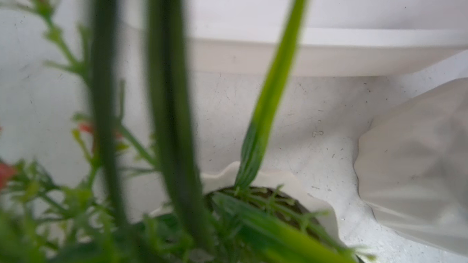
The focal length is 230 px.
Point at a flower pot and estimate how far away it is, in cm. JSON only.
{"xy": [426, 187], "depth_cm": 11.3}
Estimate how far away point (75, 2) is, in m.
0.17
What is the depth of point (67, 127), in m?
0.16
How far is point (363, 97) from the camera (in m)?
0.17
